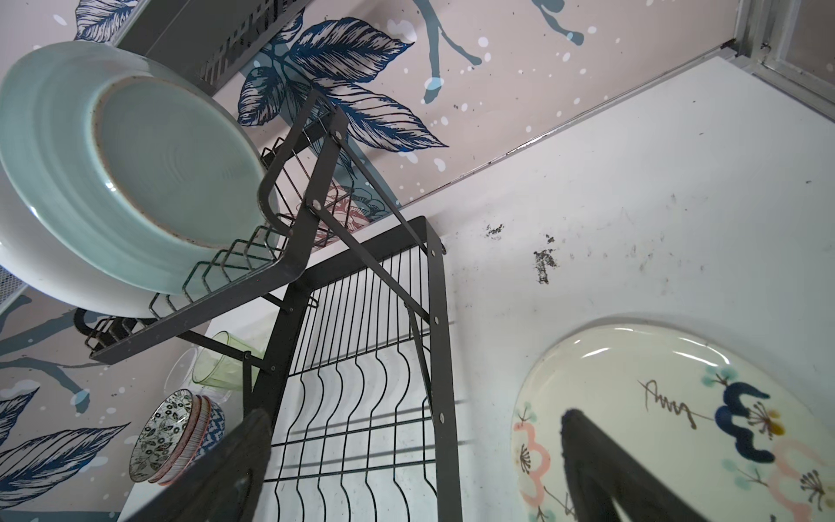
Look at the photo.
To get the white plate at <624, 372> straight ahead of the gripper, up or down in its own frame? To aim directly at the white plate at <624, 372>, the end effector must shift, in its own frame, down.
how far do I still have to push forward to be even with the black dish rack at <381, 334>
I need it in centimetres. It's 26.5 centimetres.
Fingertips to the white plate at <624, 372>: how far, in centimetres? 24.5 centimetres, roughly.
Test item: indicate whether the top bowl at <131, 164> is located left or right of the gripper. Left, as far as I can tell.
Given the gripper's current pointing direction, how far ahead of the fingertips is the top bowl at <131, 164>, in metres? Estimated 0.170 metres.
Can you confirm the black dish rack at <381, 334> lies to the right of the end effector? no
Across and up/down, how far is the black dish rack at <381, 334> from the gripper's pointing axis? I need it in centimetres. Go 4.6 centimetres to the left and 19.3 centimetres down.
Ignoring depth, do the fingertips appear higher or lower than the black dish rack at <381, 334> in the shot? The fingertips are lower in the shot.
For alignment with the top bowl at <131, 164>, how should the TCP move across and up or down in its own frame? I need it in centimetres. The in-plane displacement from the gripper axis to the top bowl at <131, 164> amounts to 21.5 centimetres to the left and 4.6 centimetres up.
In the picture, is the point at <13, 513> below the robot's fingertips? Yes.
